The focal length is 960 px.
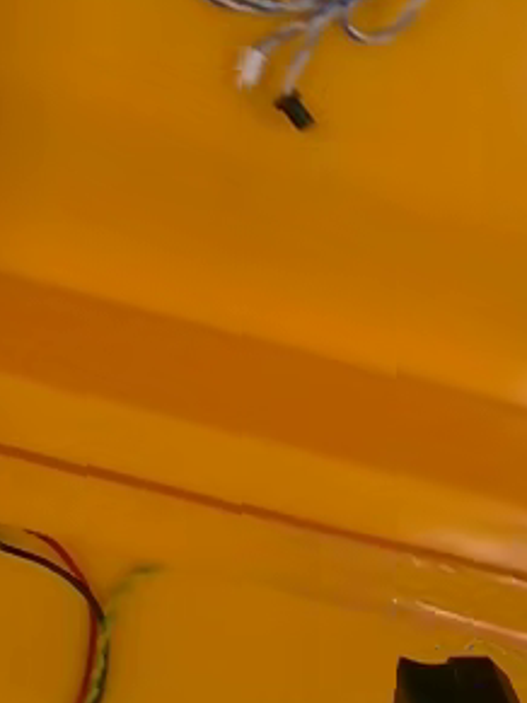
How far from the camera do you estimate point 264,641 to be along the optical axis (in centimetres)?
29.3

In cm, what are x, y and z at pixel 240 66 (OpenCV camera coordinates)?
(-0.6, -7.4, 24.2)

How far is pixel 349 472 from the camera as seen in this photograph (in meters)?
0.213

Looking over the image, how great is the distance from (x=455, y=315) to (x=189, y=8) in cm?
11.1

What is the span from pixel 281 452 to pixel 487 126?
0.108 metres

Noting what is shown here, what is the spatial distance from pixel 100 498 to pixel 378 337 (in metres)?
0.097

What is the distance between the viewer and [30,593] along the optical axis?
283 mm

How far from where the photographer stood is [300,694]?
0.299 meters

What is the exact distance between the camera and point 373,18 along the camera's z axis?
243mm

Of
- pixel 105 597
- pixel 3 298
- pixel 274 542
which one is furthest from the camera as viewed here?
pixel 105 597

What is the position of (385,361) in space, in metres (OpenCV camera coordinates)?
(0.034, 0.002, 0.272)

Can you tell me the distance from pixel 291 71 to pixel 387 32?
2.7cm

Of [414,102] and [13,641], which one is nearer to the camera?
[414,102]

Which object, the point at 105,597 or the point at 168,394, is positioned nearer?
the point at 168,394

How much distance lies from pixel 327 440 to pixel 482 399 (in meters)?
0.073

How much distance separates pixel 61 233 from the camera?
255 mm

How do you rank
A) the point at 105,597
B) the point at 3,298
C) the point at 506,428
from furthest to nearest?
the point at 105,597, the point at 506,428, the point at 3,298

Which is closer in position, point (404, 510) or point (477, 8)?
point (404, 510)

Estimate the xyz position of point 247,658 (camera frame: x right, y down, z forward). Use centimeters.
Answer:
(-0.5, 8.9, 29.4)

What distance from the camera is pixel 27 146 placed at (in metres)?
0.247

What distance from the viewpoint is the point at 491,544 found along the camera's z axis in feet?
0.717

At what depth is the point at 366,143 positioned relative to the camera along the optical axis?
25.4cm

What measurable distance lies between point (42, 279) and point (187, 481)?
81mm
